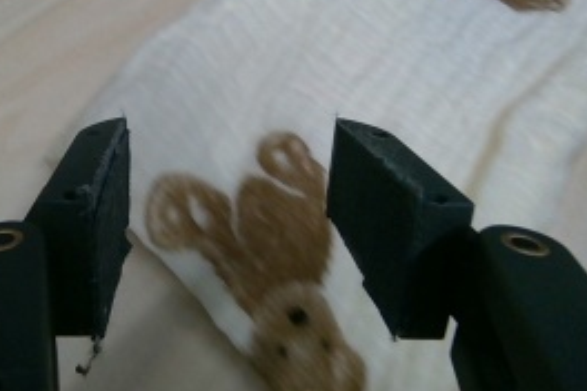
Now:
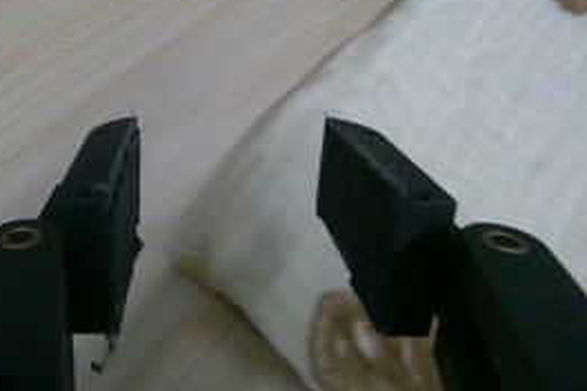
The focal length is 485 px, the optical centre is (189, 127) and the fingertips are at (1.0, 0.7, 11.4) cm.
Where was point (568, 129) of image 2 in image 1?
[386, 51]
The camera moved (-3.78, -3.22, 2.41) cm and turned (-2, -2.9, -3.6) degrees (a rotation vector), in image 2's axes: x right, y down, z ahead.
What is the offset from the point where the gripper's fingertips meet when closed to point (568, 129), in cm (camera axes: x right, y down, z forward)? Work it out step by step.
Same point in image 1: (386, 51)
Lens distortion: small
Without the rotation = (386, 51) rotated by (2, 2.9, 3.6) degrees = (422, 45)
Disparity in x = 422 - 568 = -146 px
Pixels from centre = 422 - 189 = 233 px
Depth = (focal length · move right - pixels from centre · move ahead) / disparity = (485 · (-3.78) - 233 · 2.41) / (-146) = (-1833.3 - 561.53) / (-146) = -2394.83 / (-146) = 16.4 cm
Right of the camera ≈ 13.0 cm
Down from the camera ≈ 0.1 cm
From the fingertips = (right, down, depth) - fingertips = (13.0, 0.1, 16.4) - (1.0, 0.7, 11.4) = (12.0, -0.6, 5.0) cm
Is that point where the fingertips would close? no
